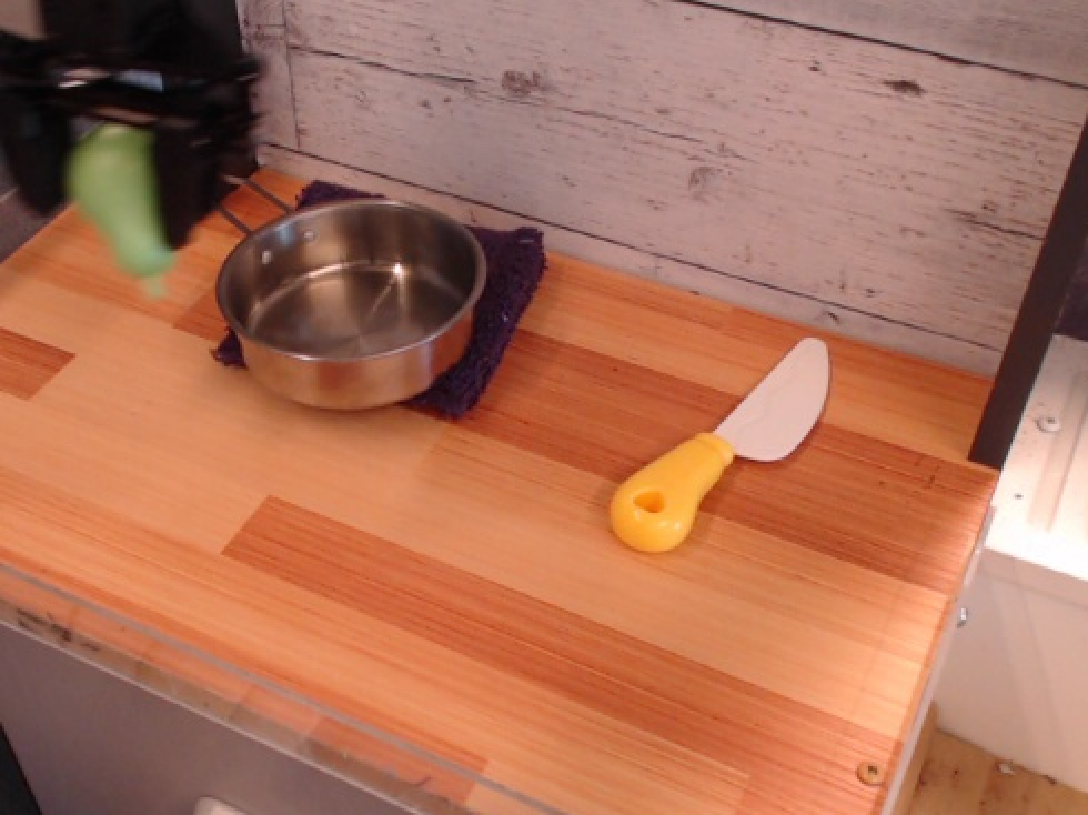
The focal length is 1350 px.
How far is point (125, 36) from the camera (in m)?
0.390
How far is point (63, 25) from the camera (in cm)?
39.2
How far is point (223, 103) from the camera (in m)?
0.416
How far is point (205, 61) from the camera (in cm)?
39.8
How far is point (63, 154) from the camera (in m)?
0.449
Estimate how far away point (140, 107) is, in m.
0.413
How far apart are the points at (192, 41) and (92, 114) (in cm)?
4.1
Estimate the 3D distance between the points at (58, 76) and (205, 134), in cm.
5.3
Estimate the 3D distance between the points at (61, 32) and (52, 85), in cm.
2.6
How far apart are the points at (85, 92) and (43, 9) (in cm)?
3.0
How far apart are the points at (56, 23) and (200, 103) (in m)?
0.046
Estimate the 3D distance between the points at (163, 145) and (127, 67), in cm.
2.5
